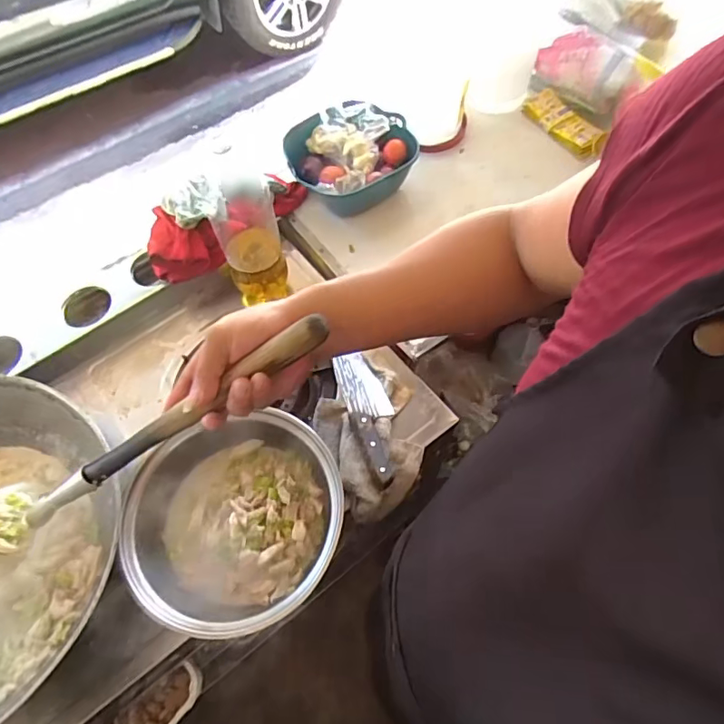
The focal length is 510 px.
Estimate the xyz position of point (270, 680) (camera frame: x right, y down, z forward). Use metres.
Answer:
(-0.251, 0.887, 1.388)

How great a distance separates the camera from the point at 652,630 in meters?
0.206

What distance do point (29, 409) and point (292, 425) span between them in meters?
0.355

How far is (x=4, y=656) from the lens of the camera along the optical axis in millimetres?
584

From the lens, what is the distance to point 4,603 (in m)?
0.618

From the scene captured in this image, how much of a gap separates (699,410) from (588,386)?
58 mm

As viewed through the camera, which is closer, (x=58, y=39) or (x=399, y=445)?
(x=399, y=445)

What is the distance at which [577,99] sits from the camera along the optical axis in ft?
3.409

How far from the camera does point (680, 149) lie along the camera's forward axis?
23.1 cm

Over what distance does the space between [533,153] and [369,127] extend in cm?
32.8

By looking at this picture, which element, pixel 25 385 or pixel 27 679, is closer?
pixel 27 679

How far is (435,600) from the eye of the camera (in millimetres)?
371

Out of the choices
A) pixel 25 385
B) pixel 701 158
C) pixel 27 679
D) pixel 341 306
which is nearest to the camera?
pixel 701 158

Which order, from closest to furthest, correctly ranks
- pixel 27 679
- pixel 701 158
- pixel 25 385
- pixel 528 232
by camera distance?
pixel 701 158 < pixel 528 232 < pixel 27 679 < pixel 25 385

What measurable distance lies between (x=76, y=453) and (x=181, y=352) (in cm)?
22.6

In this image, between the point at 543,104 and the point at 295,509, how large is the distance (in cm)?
92.9

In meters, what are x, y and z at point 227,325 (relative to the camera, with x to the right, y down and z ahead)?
(-0.119, -0.032, 0.457)

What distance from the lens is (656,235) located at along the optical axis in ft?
0.763

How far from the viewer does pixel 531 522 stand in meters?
0.271

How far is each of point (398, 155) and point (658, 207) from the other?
770mm

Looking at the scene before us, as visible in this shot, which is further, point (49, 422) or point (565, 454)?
point (49, 422)

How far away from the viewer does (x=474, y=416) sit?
122.7 centimetres

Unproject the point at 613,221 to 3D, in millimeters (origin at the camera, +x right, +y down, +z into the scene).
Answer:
(134, -74, 269)
